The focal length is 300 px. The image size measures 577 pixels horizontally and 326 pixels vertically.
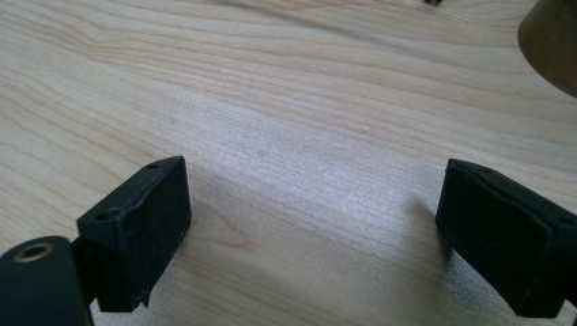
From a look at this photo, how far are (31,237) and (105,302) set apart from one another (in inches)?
2.22

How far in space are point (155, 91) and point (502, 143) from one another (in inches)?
5.53

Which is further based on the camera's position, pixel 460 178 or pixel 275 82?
pixel 275 82

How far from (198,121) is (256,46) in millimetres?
46

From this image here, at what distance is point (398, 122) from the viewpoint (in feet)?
0.38

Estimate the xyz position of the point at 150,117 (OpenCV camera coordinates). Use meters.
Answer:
(-0.055, -0.019, 0.118)

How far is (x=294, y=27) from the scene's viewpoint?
0.14 metres

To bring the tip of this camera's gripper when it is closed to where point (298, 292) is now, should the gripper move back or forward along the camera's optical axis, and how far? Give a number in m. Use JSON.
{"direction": "back", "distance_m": 0.023}

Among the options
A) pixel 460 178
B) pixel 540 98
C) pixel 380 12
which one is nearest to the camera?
pixel 460 178

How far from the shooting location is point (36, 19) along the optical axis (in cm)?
14.4

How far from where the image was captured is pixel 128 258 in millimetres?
61

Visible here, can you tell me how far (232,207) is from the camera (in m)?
0.10

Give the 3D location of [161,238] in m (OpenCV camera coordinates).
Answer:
(-0.032, 0.019, 0.074)

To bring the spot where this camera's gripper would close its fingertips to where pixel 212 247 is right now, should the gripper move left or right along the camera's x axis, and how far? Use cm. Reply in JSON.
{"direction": "left", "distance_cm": 3.3}

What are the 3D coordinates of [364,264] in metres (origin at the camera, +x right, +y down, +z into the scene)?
(0.024, 0.032, 0.093)

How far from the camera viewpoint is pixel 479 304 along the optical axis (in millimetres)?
87

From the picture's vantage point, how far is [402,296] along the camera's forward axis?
0.09 meters

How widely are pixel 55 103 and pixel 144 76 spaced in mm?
37

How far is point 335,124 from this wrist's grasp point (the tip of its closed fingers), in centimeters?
2.6

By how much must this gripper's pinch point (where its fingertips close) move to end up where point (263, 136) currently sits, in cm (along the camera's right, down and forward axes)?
(-1.8, -1.9, 0.2)

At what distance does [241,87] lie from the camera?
0.12 meters

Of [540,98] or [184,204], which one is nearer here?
[184,204]

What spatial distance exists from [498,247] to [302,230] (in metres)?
0.05

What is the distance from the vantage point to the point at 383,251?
0.09 m

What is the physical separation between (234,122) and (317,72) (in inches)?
1.69

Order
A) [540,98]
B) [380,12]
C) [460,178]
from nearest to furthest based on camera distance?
1. [460,178]
2. [540,98]
3. [380,12]

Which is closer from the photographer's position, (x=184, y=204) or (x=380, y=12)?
(x=184, y=204)
